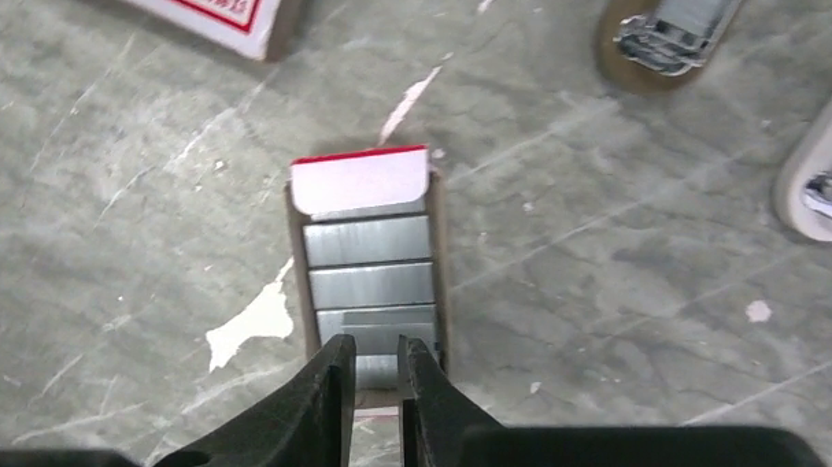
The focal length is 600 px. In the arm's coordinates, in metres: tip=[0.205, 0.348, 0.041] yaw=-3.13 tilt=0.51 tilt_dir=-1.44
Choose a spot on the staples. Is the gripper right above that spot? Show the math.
Staples: pixel (369, 266)
Going straight down, the gripper lands at: (384, 309)
Error right in the picture ~ -0.005 m
Error up in the picture ~ 0.013 m
Picture right, in the arm's axes = (cos(yaw), sin(yaw)) = (cos(-3.13), sin(-3.13)) = (-1.000, -0.012)
Picture up, in the arm's axes = (-sin(yaw), cos(yaw)) = (0.012, -1.000)
Move = error right * picture right + error up * picture up = -0.005 * (-1.000, -0.012) + 0.013 * (0.012, -1.000) = (0.005, -0.013) m
Target = tip + move = (0.205, 0.348) + (0.005, -0.013) = (0.210, 0.335) m
Length of the move = sqrt(0.005**2 + (-0.013)**2) = 0.014 m
Lined up (within 0.02 m)? 0.014 < 0.02, so yes
